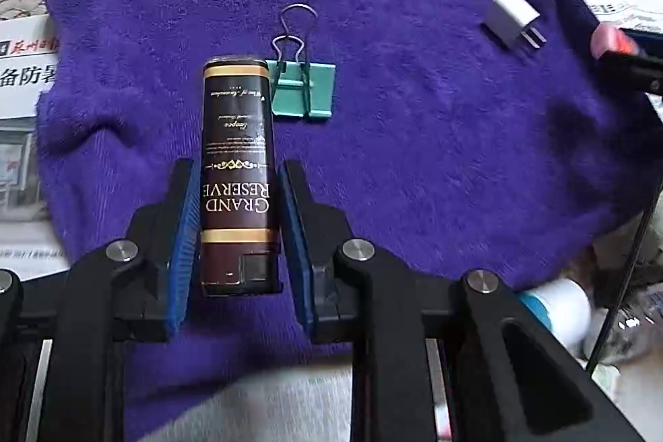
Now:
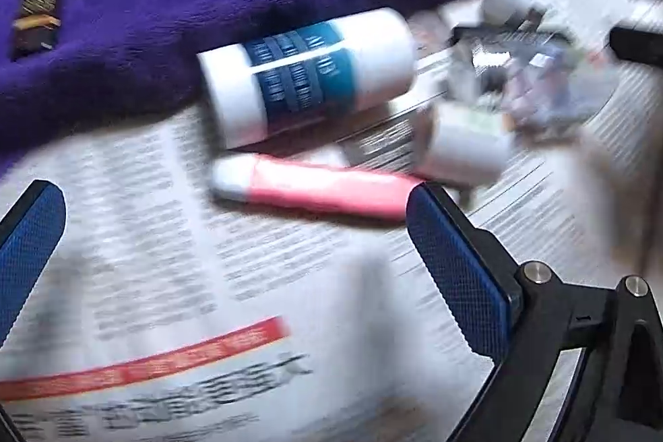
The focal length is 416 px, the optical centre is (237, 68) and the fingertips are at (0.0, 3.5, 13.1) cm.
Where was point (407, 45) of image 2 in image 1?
[586, 322]
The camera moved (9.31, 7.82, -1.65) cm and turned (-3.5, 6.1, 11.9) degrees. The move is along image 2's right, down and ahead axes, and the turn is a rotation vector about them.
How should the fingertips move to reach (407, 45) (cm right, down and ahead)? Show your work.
Match in image 1: (586, 322)
Lens distortion: too large to triangulate
Depth ≈ 14.1 cm
Right of the camera ≈ 6.1 cm
Down from the camera ≈ -0.8 cm
From the fingertips = (right, down, depth) − fingertips = (6.1, -0.8, 14.1) − (0.0, 3.5, 13.1) = (6.1, -4.3, 1.0) cm
Between the fingers? no
